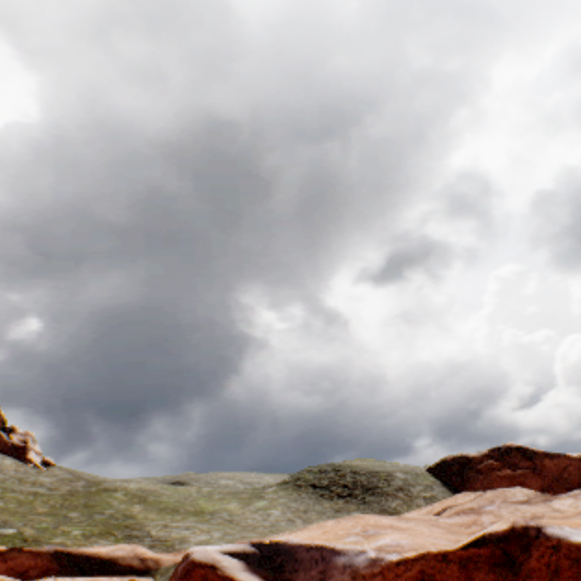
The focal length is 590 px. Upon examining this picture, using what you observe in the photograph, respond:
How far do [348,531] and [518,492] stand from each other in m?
10.9

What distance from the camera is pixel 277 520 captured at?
51.1 metres

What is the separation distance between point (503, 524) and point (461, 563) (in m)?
1.64

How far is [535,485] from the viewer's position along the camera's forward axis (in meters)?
56.8

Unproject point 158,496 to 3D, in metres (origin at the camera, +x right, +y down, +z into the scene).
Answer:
(-12.73, 21.16, 62.46)

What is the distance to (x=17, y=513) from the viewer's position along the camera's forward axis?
171 ft

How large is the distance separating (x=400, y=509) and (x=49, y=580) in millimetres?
32283

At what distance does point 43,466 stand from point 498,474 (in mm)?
50293

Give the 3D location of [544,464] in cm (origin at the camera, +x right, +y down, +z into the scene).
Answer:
(2656, 1827, 5743)

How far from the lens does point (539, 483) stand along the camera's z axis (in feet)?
186

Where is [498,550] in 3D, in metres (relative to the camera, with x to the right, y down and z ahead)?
(5.90, 7.36, 15.69)

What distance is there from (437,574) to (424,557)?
61 cm

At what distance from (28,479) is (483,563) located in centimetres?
5937

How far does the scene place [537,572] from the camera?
15.1m

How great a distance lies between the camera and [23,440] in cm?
7581

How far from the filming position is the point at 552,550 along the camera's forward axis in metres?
14.9

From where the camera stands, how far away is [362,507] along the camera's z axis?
5442 cm

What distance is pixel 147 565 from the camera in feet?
118
